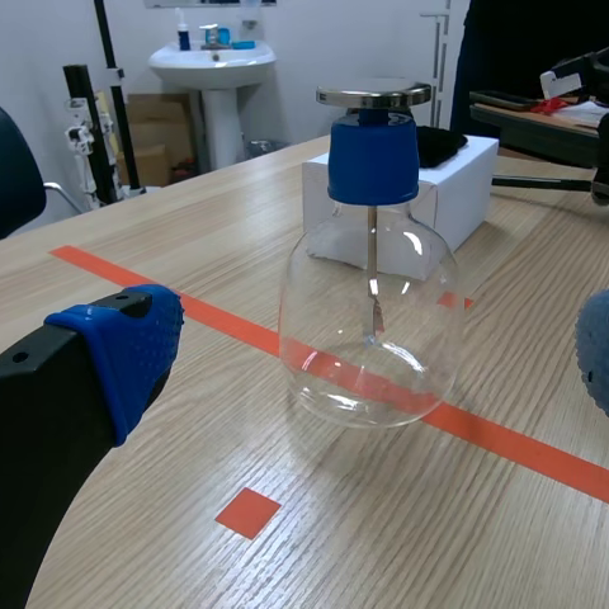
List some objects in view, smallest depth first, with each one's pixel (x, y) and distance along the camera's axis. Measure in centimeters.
- clear glass bottle: [371, 307], 21.6 cm
- white box: [453, 197], 37.9 cm
- black cloth: [437, 146], 40.0 cm
- white pedestal sink: [218, 74], 214.6 cm
- cardboard box: [152, 163], 219.6 cm
- metal faucet: [211, 32], 221.5 cm
- blue soap bottle: [183, 29], 224.0 cm
- cardboard box: [152, 119], 230.4 cm

